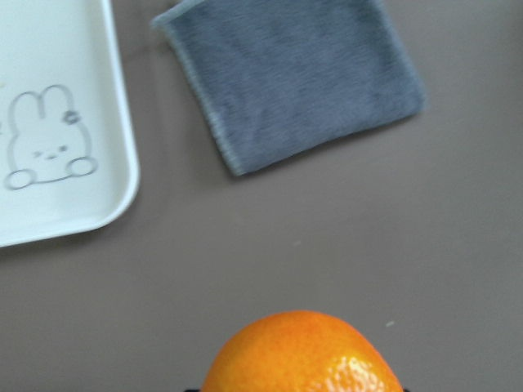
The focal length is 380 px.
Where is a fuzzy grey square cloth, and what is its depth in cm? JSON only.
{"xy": [294, 82], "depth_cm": 21.9}
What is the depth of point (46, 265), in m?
0.228
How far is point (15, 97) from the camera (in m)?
0.241
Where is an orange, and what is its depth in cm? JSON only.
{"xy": [302, 356], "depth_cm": 13.1}
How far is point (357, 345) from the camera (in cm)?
14.6
